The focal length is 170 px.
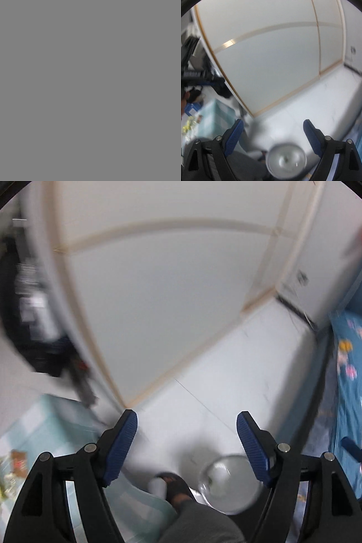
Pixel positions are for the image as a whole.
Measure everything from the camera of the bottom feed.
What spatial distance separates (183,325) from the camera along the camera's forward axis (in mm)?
531

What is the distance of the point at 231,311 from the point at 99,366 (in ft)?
2.196

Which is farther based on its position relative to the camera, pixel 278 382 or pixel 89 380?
pixel 278 382

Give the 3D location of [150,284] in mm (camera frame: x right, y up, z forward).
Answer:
(-59, 153, 309)

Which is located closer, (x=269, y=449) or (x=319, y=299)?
(x=269, y=449)

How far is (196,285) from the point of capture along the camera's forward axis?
0.427 meters

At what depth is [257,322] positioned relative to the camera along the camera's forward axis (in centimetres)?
117.9

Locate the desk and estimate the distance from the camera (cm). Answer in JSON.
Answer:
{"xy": [55, 420], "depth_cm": 26.6}

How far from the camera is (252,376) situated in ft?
2.980

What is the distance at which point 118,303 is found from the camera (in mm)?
282

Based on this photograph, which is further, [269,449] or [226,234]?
[226,234]

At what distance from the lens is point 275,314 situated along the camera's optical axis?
4.247ft

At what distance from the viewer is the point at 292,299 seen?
4.080ft

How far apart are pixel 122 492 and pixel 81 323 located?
1.169ft

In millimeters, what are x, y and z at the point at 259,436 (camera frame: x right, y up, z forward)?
(43, -40, 81)

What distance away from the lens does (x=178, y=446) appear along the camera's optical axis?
0.667 meters

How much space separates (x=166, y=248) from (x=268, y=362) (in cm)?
94.0

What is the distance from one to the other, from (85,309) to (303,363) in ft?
4.285
